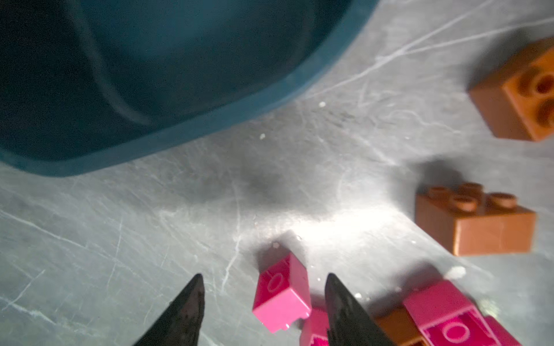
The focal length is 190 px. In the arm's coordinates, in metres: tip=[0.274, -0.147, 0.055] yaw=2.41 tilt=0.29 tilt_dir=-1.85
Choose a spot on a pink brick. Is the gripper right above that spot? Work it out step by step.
Pink brick: pixel (282, 296)
Where the gripper would land: (277, 235)
Offset right in the image ≈ 0.005 m
Offset up in the image ≈ -0.018 m
Image right, in the arm's axes = (cos(yaw), sin(yaw)) = (cos(2.41), sin(2.41)) = (-0.744, 0.668)
Image up, in the arm's axes = (-sin(yaw), cos(yaw)) = (-0.668, -0.744)
Move = offset right × image right + offset up × image up = 0.005 × (-0.744, 0.668) + (-0.018) × (-0.668, -0.744) = (0.008, 0.017) m
Goal = tip + move = (0.274, -0.147) + (0.008, 0.017) = (0.282, -0.130) m
Distance to move = √(0.008² + 0.017²) = 0.019 m
Lined up (within 0.02 m)? 0.019 < 0.02, so yes
